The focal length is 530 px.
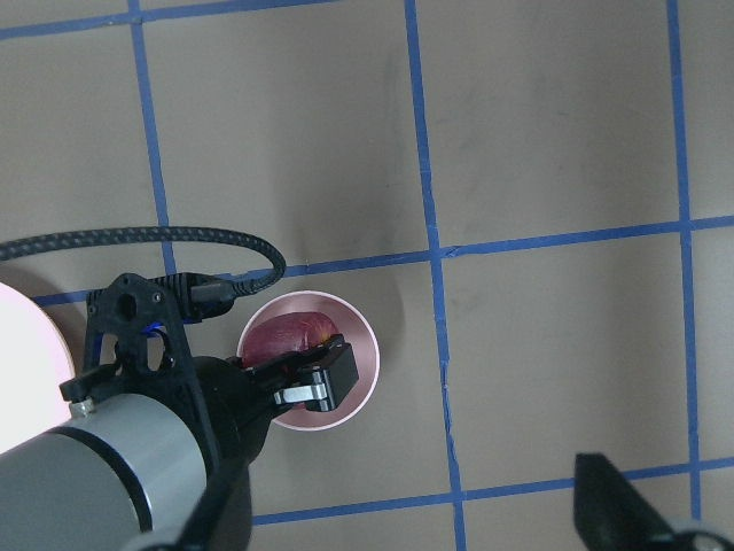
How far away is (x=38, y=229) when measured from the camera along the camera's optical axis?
0.48 meters

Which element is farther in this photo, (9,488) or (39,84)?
(39,84)

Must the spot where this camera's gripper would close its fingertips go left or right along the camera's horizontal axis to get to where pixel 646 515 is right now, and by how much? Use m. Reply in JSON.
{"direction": "right", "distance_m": 0.047}

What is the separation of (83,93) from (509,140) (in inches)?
15.08

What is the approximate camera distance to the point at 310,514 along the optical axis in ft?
1.68

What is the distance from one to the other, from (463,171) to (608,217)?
0.14m

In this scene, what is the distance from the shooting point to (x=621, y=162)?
0.49m

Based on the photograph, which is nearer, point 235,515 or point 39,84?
point 235,515

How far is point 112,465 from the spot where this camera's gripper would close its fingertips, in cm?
12.8

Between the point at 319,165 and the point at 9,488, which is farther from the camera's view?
the point at 319,165

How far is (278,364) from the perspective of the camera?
1.084ft

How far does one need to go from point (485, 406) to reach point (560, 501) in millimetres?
121

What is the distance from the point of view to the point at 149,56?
0.47 meters

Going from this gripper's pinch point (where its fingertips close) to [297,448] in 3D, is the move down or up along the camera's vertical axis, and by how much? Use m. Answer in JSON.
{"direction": "down", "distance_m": 0.105}

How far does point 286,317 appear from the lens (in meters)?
0.45

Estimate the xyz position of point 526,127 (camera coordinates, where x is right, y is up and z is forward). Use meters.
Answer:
(0.143, 0.135, 0.482)

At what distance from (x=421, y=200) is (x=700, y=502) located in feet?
1.32

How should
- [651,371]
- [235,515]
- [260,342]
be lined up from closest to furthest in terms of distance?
[235,515]
[260,342]
[651,371]

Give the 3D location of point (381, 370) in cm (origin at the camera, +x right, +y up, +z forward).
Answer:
(1.2, -8.7, 50.1)

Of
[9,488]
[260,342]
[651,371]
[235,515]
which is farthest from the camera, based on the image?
[651,371]

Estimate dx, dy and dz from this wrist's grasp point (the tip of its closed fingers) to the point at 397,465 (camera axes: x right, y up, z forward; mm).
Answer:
(15, -122, 350)

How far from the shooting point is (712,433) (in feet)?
1.69

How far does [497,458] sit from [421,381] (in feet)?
0.35

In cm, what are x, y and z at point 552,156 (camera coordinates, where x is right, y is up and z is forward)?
(16.7, 11.0, 48.5)

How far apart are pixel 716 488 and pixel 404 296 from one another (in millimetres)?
362

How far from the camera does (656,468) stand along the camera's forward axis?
20.33 inches

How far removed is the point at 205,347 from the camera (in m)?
0.49
